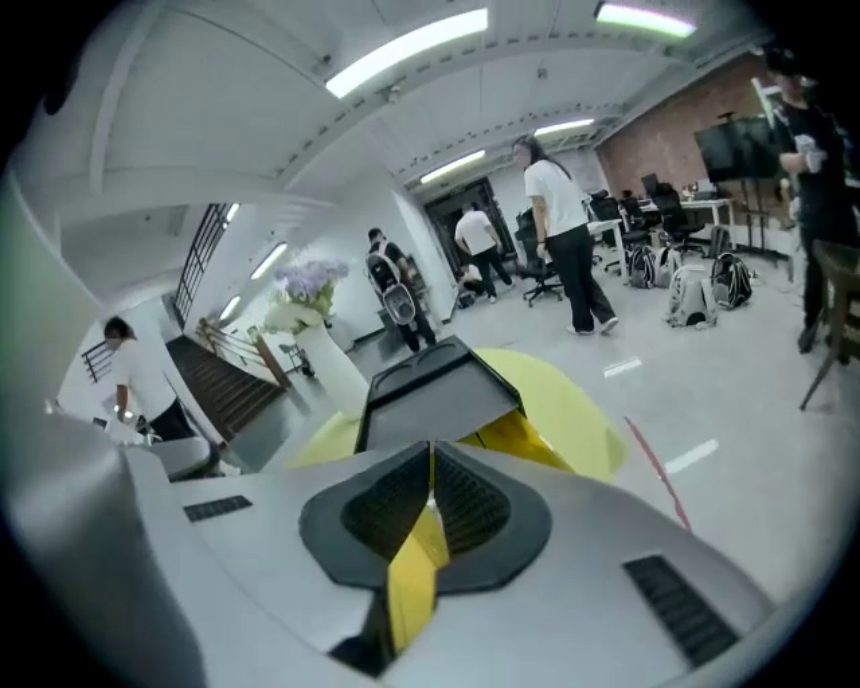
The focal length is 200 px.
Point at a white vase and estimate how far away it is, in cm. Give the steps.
Position in the image: (339, 376)
Endpoints: (320, 382), (351, 360)
Size in pixels = √((351 - 320)² + (382 - 360)²) = 38 px
Real size ≈ 8.8 cm
Distance = focal length · real size / size in pixels = 200 · 8.8 / 38 = 46.3 cm
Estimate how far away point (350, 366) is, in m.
0.469
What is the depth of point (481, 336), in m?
2.577
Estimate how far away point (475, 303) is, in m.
4.172
